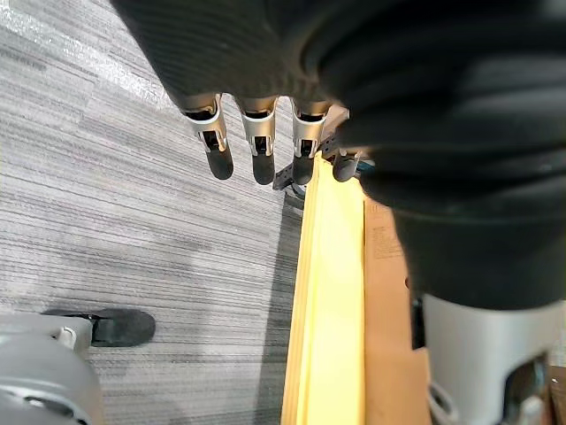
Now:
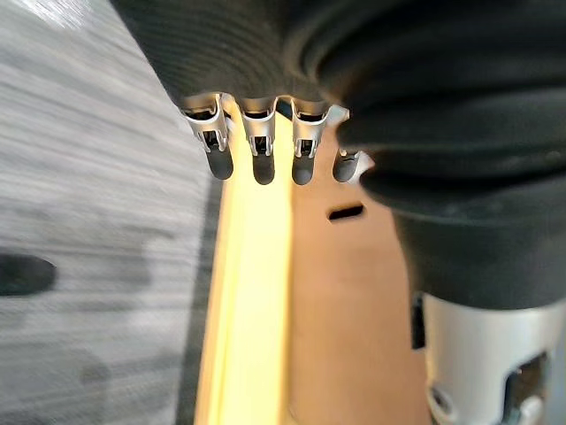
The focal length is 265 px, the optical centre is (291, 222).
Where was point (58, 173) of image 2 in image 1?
[162, 236]
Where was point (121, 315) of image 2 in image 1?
[203, 367]
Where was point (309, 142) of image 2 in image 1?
on the gripper
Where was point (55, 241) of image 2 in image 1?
[156, 296]
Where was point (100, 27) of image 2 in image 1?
hidden
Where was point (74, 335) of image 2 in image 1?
[165, 385]
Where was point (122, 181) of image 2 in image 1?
[210, 239]
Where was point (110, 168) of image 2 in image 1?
[202, 229]
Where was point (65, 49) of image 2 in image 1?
[172, 130]
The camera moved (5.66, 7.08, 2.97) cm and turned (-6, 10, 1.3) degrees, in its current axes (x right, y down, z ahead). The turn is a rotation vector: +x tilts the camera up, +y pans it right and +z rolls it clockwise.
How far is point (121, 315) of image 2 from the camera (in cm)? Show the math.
Same point in image 1: (203, 367)
Lens distortion: small
Without the rotation = (203, 367) rotated by (6, -10, -1.3) degrees = (157, 344)
Parallax in x = 157 − 121 = 36 px
Pixels from centre = 157 − 291 = -134 px
Depth = (focal length × move right − pixels from centre × move ahead) ÷ parallax = (265 × 5.66 − (-134) × 2.97) ÷ 36 = (1499.9 − (-397.98)) ÷ 36 = 1897.88 ÷ 36 = 52.7 cm
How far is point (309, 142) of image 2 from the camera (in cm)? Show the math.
Same point in image 1: it moves with the camera, so can't triangulate
Depth by eye ≈ 14.4 cm
